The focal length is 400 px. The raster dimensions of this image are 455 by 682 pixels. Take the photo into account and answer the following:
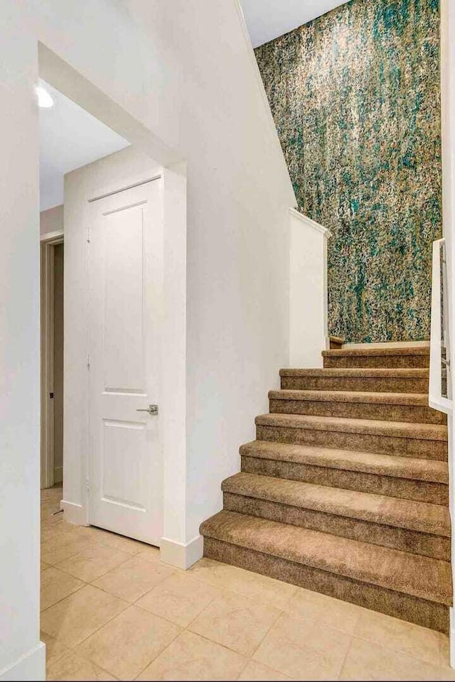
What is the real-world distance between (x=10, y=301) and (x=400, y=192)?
14.0ft

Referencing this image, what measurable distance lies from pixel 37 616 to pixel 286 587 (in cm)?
114

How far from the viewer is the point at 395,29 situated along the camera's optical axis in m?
4.44

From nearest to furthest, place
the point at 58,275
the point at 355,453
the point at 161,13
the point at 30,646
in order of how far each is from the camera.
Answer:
the point at 30,646, the point at 161,13, the point at 355,453, the point at 58,275

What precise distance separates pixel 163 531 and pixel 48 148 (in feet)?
8.44

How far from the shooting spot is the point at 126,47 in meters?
1.82

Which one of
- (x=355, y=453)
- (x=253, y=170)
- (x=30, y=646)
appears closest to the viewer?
(x=30, y=646)

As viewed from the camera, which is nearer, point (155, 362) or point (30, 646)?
point (30, 646)

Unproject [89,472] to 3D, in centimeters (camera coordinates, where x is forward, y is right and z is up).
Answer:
(280, -97, -92)

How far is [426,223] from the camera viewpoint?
4.24m

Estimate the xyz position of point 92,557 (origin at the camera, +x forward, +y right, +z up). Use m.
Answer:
(2.31, -0.77, -1.24)

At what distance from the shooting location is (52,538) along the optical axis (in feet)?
8.44

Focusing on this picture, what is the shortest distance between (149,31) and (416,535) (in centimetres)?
276

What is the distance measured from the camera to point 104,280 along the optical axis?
2.77m

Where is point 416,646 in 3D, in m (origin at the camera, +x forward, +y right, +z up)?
(1.52, 0.72, -1.16)

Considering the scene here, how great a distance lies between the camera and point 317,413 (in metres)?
2.96

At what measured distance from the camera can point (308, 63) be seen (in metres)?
4.95

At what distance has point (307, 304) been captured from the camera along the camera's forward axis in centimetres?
382

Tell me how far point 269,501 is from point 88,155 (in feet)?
8.33

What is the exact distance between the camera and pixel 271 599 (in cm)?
186

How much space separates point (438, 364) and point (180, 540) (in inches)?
63.1

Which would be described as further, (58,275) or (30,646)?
(58,275)
